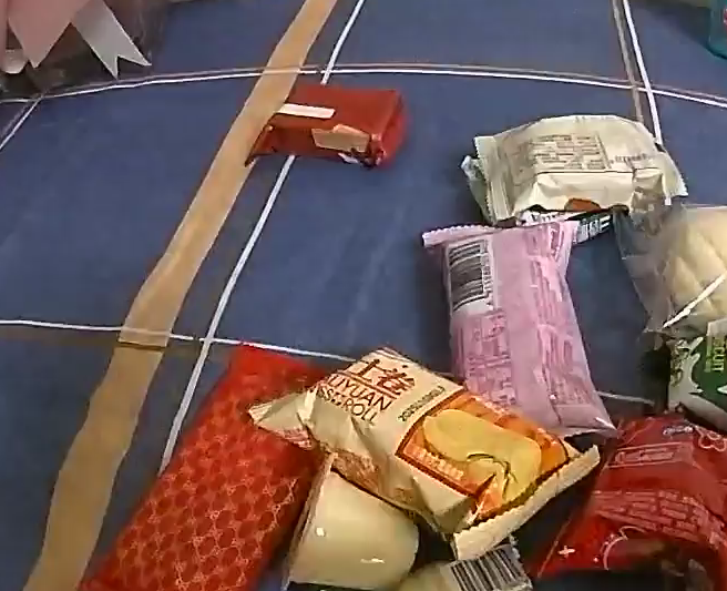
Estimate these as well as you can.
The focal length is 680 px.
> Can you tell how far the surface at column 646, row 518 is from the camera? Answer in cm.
Its depth is about 17.9 cm.
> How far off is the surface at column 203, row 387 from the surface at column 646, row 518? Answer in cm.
I'd say 18.1 cm.
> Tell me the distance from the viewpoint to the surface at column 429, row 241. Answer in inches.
I'd estimate 11.8 in.
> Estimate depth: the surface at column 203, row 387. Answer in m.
Roughly 0.276 m.
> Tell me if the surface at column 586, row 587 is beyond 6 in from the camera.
Yes
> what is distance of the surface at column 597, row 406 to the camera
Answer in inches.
Roughly 8.8 in.
